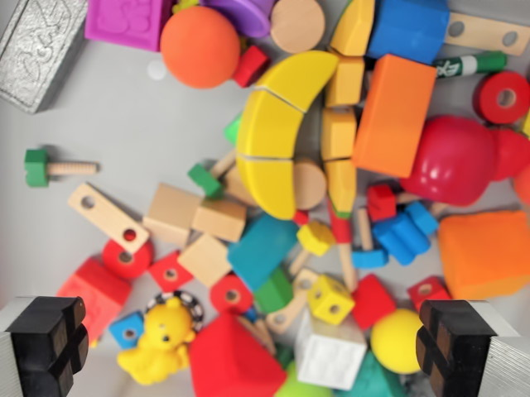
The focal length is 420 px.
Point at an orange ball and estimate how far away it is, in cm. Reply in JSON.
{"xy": [199, 40], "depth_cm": 30.1}
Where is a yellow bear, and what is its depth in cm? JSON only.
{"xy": [159, 356], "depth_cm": 42.4}
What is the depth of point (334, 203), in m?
0.36
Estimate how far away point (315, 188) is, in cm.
36.3
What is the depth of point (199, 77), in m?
0.31
